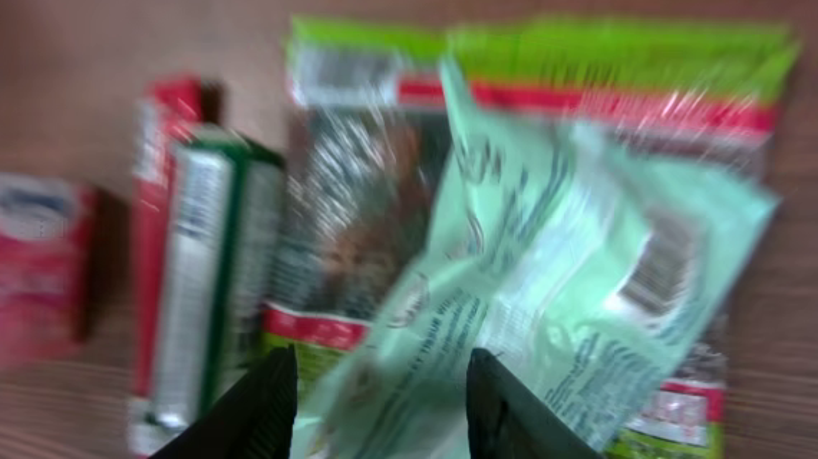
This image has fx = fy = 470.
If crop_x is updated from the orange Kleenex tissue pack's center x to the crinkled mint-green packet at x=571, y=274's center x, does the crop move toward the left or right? Right
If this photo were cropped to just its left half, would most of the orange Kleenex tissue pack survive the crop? Yes
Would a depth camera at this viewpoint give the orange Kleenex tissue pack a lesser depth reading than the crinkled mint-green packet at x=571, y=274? No
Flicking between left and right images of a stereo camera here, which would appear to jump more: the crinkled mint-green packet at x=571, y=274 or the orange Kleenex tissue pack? The crinkled mint-green packet
